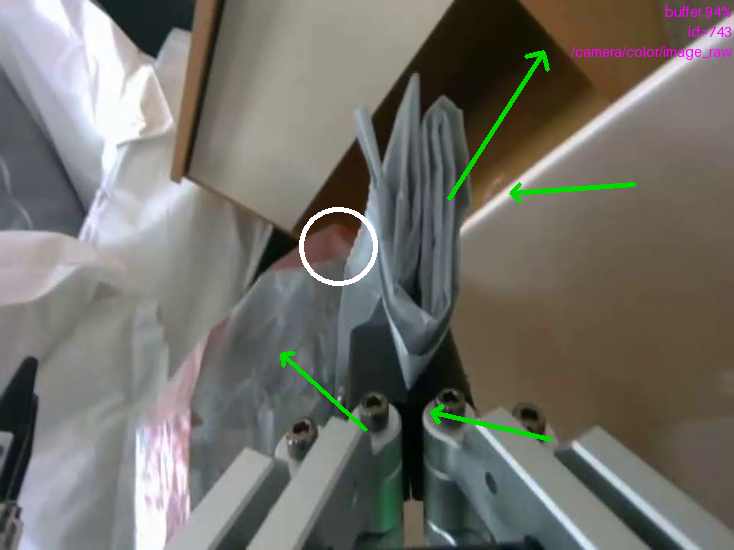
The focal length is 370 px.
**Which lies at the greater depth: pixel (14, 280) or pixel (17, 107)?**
Pixel (17, 107)

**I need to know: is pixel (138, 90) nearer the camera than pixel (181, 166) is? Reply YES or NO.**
NO

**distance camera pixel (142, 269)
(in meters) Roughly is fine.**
0.49 m

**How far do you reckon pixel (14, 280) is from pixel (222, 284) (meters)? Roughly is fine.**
0.23 m

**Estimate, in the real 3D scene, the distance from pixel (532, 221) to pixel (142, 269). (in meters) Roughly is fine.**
0.49 m

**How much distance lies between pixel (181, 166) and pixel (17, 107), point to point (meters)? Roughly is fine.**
0.36 m

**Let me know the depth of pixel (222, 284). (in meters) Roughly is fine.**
0.53 m

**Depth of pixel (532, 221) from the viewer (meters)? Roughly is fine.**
0.18 m

